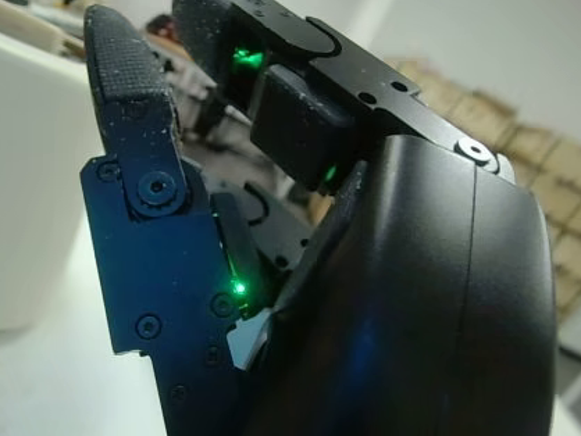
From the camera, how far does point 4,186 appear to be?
193 millimetres

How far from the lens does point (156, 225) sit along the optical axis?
0.07 metres

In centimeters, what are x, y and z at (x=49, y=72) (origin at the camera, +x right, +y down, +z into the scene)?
(-10.6, -6.4, 18.0)

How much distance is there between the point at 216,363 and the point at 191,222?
0.03m

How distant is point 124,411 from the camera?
0.764 feet

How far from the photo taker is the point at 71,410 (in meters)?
0.21

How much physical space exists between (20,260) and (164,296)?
18.8 cm

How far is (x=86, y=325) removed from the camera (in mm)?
275

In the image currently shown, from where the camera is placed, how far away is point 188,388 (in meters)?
0.07

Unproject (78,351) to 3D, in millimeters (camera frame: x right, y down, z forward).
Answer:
(-133, 84, 251)

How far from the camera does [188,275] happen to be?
0.07m

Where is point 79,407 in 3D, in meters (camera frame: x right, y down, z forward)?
(-0.116, 0.104, 0.219)

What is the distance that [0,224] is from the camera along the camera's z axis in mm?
200

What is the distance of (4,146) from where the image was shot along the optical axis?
0.18 metres

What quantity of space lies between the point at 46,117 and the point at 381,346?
194 millimetres
